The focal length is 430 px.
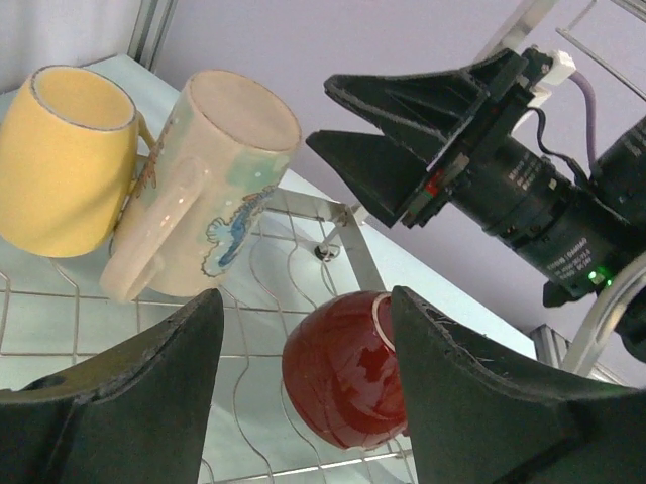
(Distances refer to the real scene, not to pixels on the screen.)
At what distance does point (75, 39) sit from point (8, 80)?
0.095 metres

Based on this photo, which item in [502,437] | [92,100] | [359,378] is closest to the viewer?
[502,437]

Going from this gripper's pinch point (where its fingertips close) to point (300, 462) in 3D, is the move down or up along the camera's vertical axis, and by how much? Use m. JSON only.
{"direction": "down", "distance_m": 0.152}

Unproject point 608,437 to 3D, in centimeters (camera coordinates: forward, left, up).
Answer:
(4.6, -3.0, -2.0)

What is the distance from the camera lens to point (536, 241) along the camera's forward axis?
26.0cm

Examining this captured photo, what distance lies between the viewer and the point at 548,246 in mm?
258

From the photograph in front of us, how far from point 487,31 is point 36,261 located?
510 mm

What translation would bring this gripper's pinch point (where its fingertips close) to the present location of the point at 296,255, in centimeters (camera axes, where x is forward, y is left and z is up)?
(33.4, 2.4, 0.3)

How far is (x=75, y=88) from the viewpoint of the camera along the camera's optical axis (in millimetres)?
232

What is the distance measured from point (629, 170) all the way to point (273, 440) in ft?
0.965

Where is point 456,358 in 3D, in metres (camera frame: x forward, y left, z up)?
(0.085, -0.026, -0.023)

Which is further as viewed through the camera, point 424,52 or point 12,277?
point 424,52

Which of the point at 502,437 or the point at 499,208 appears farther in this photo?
the point at 499,208

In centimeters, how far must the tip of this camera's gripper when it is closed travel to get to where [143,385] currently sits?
7.7

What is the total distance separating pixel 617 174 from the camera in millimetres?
237

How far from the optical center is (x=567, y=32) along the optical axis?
0.457 meters

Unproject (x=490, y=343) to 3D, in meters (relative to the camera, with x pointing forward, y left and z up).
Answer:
(0.095, -0.036, -0.022)

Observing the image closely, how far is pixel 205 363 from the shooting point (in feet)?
0.398

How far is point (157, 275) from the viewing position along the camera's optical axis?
25.6 centimetres

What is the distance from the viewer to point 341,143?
0.294 metres

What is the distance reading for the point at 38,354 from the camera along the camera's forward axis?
28.0cm

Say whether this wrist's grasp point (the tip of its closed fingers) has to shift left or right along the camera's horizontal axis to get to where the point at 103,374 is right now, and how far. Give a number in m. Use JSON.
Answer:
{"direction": "left", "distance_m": 0.032}

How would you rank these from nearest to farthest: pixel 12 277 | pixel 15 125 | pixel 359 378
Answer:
pixel 15 125 < pixel 359 378 < pixel 12 277

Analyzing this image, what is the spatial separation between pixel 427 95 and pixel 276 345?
0.811ft

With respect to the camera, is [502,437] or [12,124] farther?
[12,124]

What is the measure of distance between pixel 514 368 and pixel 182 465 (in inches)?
3.04

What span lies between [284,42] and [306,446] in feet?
1.560
